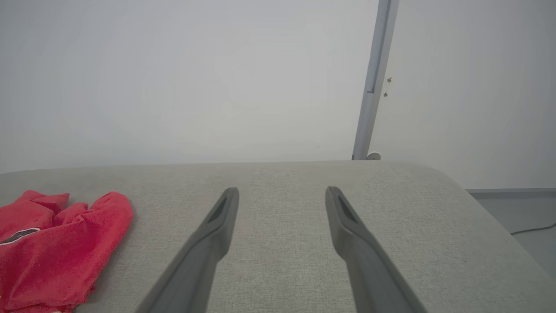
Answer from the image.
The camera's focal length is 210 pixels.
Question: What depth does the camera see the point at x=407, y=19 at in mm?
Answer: Roughly 478 mm

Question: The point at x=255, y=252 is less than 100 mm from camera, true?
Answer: Nope

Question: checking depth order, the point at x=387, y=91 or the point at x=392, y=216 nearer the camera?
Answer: The point at x=392, y=216

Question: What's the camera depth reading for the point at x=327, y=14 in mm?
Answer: Roughly 451 mm

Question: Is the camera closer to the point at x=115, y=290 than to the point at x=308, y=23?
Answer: Yep

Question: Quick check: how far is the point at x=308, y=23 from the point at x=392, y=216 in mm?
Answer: Roughly 416 mm

